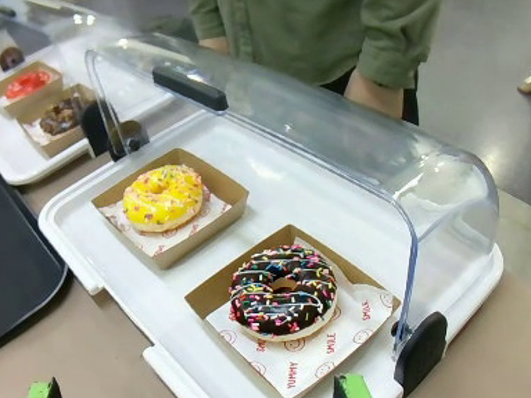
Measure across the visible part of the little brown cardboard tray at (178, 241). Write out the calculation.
Actual size: about 12.9 cm
Edge pixels: (122, 238), (221, 172)
Apparent size = sqrt((221 - 122)^2 + (238 - 172)^2) = 119 px
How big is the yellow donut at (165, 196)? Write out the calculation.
Actual size: about 8.5 cm
Edge pixels: (126, 211), (202, 186)
Apparent size = sqrt((202 - 126)^2 + (211 - 186)^2) = 80 px
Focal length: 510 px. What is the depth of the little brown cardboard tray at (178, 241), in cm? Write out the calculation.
Distance = focal length * actual size / apparent size = 510 * 12.9 / 119 = 55.3 cm
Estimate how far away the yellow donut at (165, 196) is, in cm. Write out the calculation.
Distance = focal length * actual size / apparent size = 510 * 8.5 / 80 = 54.2 cm
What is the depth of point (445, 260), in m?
0.314
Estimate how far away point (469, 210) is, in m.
0.301
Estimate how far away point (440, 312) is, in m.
0.338
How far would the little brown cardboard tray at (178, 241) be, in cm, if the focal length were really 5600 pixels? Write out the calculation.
Distance = focal length * actual size / apparent size = 5600 * 12.9 / 119 = 607.1 cm
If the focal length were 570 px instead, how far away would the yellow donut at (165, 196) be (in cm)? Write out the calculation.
Distance = focal length * actual size / apparent size = 570 * 8.5 / 80 = 60.6 cm
